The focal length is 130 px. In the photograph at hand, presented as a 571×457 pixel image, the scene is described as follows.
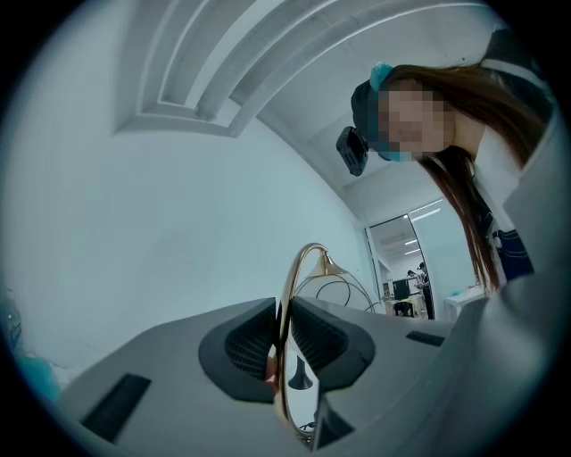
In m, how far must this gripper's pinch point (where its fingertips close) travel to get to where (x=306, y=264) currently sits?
0.711

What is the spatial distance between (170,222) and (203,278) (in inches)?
8.43

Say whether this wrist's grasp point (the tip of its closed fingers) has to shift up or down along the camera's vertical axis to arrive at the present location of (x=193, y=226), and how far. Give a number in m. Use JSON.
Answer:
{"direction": "up", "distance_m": 0.061}

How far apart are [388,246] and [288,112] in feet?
9.799

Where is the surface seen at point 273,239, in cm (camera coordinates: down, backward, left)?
(5.7, -67.3, 5.9)

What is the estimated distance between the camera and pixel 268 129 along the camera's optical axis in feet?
3.529

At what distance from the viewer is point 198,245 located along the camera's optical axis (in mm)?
413

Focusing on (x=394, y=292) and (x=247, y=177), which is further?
(x=394, y=292)

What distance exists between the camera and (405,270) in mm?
2315

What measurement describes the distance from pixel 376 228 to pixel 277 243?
2.238 metres

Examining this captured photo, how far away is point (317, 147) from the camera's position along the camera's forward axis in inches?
79.11

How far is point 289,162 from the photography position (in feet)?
3.671

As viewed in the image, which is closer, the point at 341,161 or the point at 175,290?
the point at 175,290

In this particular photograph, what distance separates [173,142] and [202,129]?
0.203 meters

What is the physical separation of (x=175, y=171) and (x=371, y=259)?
270.1 cm

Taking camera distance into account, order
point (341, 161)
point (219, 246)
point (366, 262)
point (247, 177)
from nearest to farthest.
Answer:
point (219, 246)
point (247, 177)
point (366, 262)
point (341, 161)

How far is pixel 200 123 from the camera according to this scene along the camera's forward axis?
56.0 cm

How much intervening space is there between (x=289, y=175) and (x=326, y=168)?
150.5 cm

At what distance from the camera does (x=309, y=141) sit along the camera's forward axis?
1905mm

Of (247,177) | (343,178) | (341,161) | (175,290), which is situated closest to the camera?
(175,290)

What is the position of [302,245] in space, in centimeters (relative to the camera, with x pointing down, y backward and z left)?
(10.4, -82.7, -10.5)

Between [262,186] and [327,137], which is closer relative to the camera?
[262,186]

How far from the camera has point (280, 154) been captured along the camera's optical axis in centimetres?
105.0

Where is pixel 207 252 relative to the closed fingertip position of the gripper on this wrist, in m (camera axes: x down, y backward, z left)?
(0.030, -0.318, 0.278)

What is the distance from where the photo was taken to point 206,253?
1.393 feet

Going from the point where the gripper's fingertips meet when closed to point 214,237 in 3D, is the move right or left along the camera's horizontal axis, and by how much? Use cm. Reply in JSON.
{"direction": "left", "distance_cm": 26.8}

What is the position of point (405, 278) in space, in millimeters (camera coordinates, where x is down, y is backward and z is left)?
(1097, -2237, -2607)
